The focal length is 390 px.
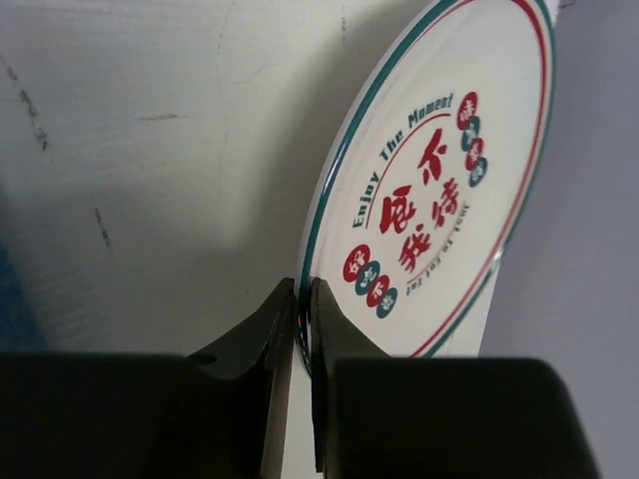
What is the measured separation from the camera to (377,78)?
0.458ft

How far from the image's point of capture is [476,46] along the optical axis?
7.13 inches

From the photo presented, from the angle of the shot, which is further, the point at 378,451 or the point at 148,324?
the point at 148,324

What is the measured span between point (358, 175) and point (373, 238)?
0.037 metres

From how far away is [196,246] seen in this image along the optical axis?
0.465ft

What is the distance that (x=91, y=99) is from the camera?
0.105 metres

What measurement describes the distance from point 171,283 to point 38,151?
0.192ft

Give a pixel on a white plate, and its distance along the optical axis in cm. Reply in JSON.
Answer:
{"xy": [449, 169], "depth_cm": 21.0}

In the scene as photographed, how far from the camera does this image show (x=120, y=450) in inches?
1.14

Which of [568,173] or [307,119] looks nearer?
[307,119]

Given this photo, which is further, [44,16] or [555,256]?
[555,256]

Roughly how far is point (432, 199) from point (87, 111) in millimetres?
164

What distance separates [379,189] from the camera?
0.179 meters

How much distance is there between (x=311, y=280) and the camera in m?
0.144

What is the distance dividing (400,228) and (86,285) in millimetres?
142

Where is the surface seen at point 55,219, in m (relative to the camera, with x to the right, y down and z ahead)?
(-0.075, -0.007, 0.110)

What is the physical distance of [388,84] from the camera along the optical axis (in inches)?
6.04

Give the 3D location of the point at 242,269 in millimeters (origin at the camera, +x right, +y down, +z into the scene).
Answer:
(-32, 10, 159)
